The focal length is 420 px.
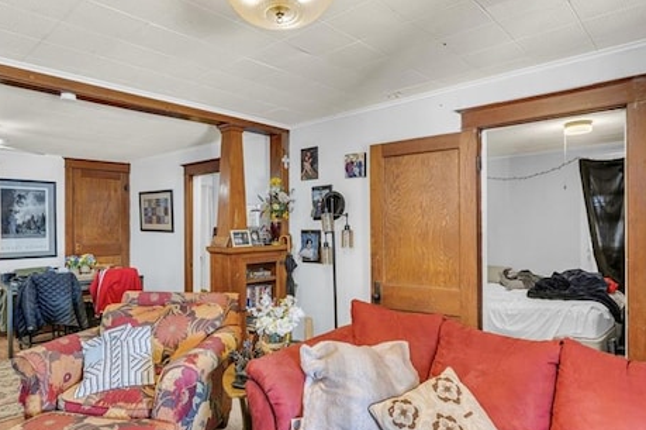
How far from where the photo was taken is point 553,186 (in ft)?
20.3

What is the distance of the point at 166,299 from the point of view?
2.92 meters

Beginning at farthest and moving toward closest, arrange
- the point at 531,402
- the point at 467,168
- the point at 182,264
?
the point at 182,264, the point at 467,168, the point at 531,402

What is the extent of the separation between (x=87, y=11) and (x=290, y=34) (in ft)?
3.43

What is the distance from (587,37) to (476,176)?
1.05 m

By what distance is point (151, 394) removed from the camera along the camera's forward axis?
220 cm

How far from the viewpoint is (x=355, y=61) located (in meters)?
2.85

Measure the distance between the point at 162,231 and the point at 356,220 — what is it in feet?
10.6

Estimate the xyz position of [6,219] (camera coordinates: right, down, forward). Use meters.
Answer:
(-4.17, 0.05, 5.22)

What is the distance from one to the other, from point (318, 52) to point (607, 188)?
371cm

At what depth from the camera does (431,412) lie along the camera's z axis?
64.7 inches

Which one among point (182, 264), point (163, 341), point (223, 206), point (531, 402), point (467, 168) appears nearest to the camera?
point (531, 402)

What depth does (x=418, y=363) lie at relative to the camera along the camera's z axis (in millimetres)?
2092

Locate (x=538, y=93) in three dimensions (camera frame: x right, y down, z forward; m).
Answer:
(1.47, -0.83, 3.12)

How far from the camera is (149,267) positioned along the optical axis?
6034 millimetres

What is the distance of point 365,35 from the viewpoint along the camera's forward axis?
250 centimetres

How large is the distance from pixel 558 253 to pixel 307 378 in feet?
17.4

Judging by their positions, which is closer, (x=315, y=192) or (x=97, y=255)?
(x=315, y=192)

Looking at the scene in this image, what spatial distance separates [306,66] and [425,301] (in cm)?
199

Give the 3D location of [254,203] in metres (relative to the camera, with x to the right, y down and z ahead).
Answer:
(-0.77, -0.12, 4.61)

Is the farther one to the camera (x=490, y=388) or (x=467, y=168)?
(x=467, y=168)

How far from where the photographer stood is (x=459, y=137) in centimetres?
338
